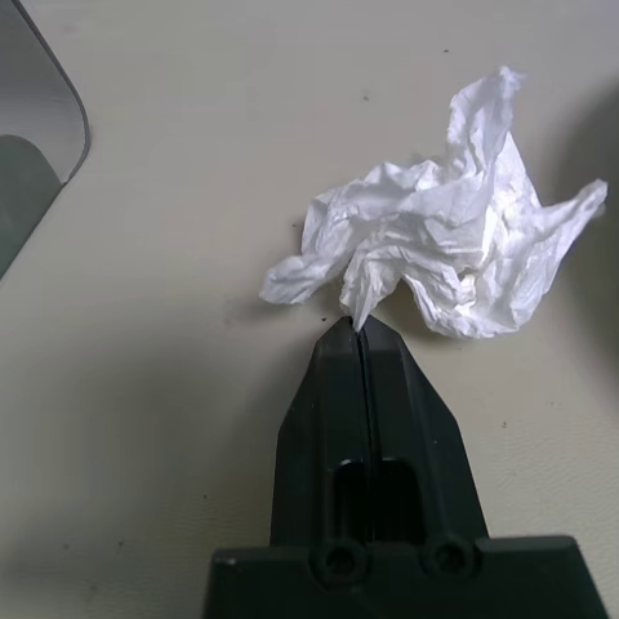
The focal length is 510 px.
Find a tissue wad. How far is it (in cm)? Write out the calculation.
Position in the image: (451, 252)
Edges: (375, 166), (507, 333)
Apparent size = sqrt((507 - 375)^2 + (333 - 166)^2) = 213 px
Actual size: about 4.9 cm
Depth = focal length * actual size / apparent size = 510 * 4.9 / 213 = 11.7 cm
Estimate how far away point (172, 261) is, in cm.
14.6
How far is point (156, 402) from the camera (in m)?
0.121
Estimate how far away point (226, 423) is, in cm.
11.8
